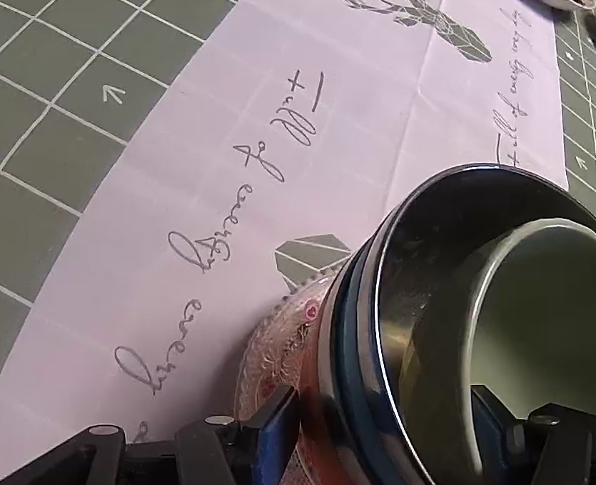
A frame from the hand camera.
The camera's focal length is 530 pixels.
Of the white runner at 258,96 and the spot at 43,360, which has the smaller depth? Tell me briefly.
Going with the spot at 43,360.
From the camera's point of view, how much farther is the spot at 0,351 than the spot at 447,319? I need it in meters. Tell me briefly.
By about 0.067 m.
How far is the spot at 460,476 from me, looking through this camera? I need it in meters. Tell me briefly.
Depth: 0.106 m.
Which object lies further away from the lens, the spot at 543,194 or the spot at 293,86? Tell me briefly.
Farther: the spot at 293,86
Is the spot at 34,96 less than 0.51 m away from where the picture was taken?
Yes.
